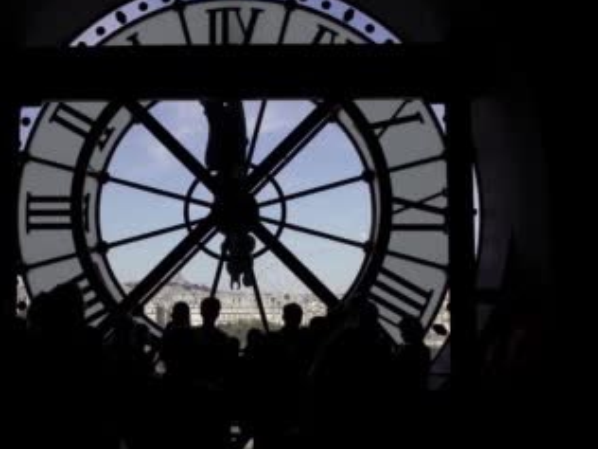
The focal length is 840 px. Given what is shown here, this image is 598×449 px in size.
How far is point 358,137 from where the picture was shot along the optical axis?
4076 mm

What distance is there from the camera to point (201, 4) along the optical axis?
402cm

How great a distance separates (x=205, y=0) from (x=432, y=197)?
1.42 m

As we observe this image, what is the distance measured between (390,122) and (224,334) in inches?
62.2

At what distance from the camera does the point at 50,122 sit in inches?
154

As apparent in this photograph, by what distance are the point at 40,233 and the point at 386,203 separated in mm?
1636

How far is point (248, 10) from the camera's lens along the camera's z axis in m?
4.05

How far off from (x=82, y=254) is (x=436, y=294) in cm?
168

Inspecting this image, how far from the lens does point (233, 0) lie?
13.2 feet

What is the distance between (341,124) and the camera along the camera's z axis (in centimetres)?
407

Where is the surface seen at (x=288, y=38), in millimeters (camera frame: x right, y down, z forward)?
(-51, -884, 4063)

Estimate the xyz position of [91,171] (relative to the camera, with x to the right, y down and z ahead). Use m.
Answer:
(-0.98, -0.25, 3.94)

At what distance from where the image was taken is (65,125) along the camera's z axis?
3928mm

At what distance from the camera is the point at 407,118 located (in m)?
4.09

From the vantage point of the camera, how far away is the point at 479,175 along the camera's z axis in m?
3.88

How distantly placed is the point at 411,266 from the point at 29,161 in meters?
1.86

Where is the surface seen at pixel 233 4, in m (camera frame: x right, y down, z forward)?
(-0.31, -1.05, 4.04)
